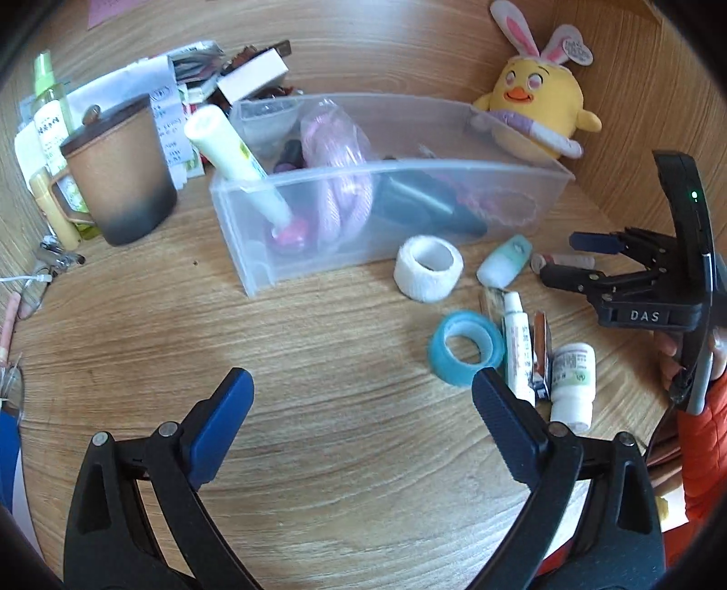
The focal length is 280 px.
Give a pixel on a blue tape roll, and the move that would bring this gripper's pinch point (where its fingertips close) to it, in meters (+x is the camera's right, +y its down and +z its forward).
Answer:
(465, 346), offset (0.060, -0.003, 0.023)

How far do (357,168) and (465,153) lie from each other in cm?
24.2

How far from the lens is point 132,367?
0.12 meters

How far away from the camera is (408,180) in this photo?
0.442 feet

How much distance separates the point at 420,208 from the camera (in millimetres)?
157

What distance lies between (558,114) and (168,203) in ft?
1.51

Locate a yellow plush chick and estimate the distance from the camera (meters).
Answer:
[540,104], 0.247 meters

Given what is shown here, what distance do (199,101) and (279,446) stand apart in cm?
29.3

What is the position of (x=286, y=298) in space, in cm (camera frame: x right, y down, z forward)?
(-4.6, 0.3, 16.5)

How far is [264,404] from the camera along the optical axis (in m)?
0.12

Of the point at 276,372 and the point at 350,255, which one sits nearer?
the point at 276,372

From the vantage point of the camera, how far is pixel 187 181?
0.793 ft

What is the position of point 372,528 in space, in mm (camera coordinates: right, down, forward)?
(4, 106, 92)

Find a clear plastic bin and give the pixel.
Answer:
(386, 168)

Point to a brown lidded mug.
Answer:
(118, 172)

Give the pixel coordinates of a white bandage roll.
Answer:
[430,267]

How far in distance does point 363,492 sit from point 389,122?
0.31 meters

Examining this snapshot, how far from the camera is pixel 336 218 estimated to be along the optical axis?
14.2 centimetres

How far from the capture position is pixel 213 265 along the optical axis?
0.17 metres

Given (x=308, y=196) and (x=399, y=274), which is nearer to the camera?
(x=308, y=196)

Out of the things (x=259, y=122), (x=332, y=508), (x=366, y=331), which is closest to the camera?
(x=332, y=508)

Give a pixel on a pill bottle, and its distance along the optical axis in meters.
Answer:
(573,385), 0.113 meters

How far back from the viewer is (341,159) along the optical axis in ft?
0.44
